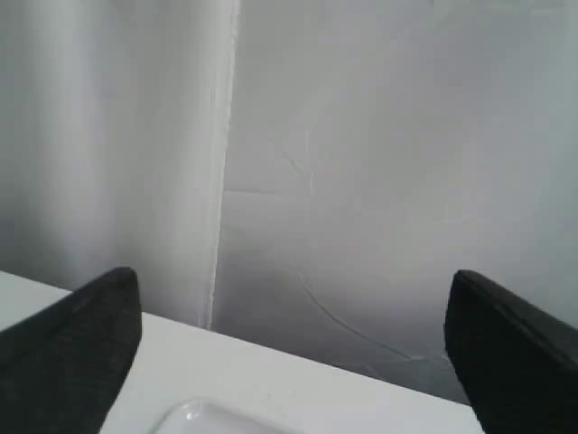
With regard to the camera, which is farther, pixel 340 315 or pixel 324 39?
pixel 340 315

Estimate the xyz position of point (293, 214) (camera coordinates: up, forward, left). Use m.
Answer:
(-0.022, 0.586, -0.007)

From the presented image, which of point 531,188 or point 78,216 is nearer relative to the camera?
point 531,188

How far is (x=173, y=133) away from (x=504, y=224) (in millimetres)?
407

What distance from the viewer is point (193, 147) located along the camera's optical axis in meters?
0.556

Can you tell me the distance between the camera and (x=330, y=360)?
65.1 cm

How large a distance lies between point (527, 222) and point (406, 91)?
0.658 ft

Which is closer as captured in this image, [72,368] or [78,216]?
[72,368]

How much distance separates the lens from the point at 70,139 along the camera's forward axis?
1.939 feet

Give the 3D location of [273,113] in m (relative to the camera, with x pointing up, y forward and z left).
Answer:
(0.103, 0.545, 0.019)

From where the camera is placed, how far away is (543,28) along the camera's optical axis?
0.437 meters

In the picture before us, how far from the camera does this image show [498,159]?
0.491m

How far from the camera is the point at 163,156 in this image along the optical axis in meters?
0.569

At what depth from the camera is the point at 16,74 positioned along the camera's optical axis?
570mm

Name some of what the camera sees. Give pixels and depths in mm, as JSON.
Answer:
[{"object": "tray", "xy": [203, 418], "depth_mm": 454}, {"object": "wall", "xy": [378, 180], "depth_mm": 539}]

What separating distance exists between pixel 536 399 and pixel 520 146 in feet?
1.496

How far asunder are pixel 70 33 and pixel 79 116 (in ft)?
0.333

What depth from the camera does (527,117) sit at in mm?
467
